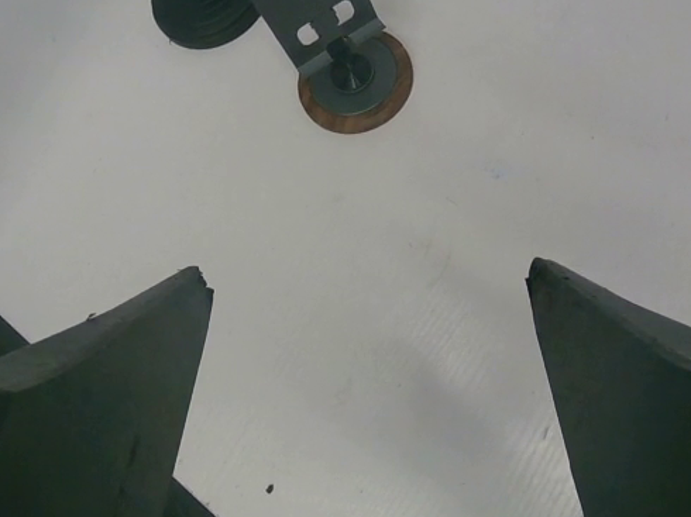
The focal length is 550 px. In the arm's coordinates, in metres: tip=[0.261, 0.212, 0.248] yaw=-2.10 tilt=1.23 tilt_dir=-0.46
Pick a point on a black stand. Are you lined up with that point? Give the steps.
Black stand: pixel (200, 6)
Where the gripper would land if lowered straight down: (444, 350)
Gap right in the picture ≈ -0.197 m
Gap up in the picture ≈ 0.296 m
Picture right, in the arm's axes = (cos(yaw), sin(yaw)) = (cos(-2.10), sin(-2.10)) = (-0.505, -0.863)
Picture up, in the arm's axes = (-sin(yaw), cos(yaw)) = (0.863, -0.505)
Move = gap right × picture right + gap up × picture up = -0.197 × (-0.505, -0.863) + 0.296 × (0.863, -0.505) = (0.355, 0.021) m
New position = tip + move = (0.261, 0.212) + (0.355, 0.021) = (0.616, 0.233) m
Length of the move = √(0.355² + 0.021²) = 0.356 m
Lined up (within 0.02 m)? 0.356 ≥ 0.02, so no
